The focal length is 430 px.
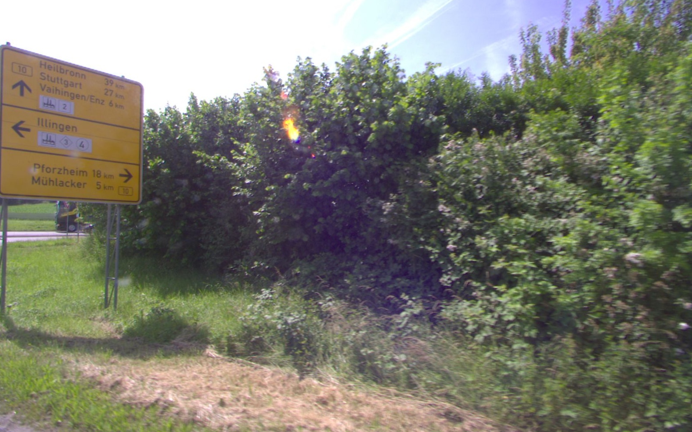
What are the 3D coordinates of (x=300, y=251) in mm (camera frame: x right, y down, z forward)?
(-1140, 848, 10687)

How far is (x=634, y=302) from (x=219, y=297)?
724 centimetres

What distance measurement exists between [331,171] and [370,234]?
141cm

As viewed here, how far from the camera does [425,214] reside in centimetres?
677

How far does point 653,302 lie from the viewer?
169 inches

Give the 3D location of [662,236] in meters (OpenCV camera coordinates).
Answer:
(3.16, 0.20, 4.35)

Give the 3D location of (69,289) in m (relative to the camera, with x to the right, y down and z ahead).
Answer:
(-6.63, 1.69, 10.25)

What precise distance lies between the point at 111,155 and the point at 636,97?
29.2 feet

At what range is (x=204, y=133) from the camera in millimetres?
11237

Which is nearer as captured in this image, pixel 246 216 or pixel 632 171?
pixel 632 171

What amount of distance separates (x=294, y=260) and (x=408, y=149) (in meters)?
4.15

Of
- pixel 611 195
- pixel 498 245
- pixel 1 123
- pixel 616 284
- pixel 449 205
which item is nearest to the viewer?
pixel 616 284

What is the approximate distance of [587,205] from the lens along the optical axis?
4.58 metres

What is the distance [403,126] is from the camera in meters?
8.17

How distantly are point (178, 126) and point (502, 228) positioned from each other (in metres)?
8.98

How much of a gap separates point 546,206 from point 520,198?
0.34 m

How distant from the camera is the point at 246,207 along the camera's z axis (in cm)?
1075

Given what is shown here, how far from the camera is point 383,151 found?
7.80 meters

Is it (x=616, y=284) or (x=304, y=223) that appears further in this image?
(x=304, y=223)

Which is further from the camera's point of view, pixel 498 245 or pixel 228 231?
pixel 228 231

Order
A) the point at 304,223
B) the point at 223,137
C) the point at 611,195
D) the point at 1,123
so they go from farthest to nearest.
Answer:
the point at 223,137
the point at 304,223
the point at 1,123
the point at 611,195

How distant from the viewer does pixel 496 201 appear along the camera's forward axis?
240 inches

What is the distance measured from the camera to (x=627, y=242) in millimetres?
4235
